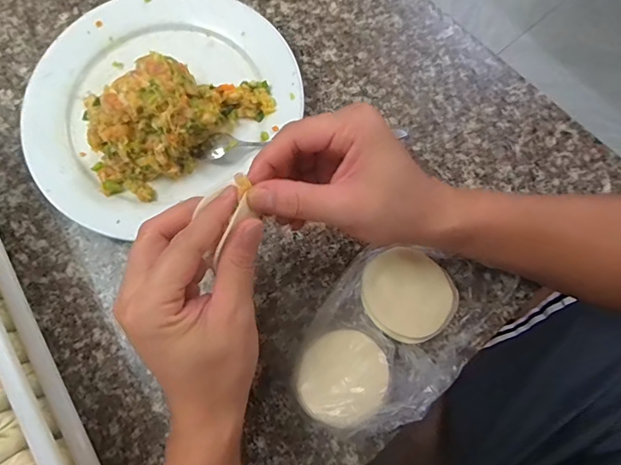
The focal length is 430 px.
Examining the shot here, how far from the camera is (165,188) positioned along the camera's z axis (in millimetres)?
383

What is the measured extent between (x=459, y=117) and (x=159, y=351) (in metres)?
0.331

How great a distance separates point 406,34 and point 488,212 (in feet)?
0.758

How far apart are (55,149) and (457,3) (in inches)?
54.50

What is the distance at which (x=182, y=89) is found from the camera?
0.352m

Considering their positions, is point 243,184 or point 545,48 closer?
point 243,184

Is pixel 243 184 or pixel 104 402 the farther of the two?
pixel 104 402

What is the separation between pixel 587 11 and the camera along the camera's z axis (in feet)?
4.195

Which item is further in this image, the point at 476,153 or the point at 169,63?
the point at 476,153

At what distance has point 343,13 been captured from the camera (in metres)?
0.444

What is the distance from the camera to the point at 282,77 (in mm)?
398

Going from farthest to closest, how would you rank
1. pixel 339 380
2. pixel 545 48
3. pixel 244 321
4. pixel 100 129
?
pixel 545 48 > pixel 100 129 > pixel 339 380 > pixel 244 321

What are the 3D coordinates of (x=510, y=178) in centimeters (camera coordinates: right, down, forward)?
(18.0, -4.9, 39.6)

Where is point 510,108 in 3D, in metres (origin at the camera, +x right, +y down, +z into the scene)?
(0.189, -0.117, 0.414)

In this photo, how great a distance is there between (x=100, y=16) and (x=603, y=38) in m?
1.403

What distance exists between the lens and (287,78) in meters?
0.396

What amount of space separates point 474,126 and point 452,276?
146 millimetres

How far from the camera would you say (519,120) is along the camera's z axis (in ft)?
1.346

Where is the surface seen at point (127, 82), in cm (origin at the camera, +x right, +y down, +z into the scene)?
(-14.5, -11.8, 34.3)

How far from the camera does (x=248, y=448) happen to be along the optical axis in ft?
1.115

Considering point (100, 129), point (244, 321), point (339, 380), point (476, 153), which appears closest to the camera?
point (244, 321)

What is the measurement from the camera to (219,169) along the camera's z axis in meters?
0.385

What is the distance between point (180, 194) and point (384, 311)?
20.2cm
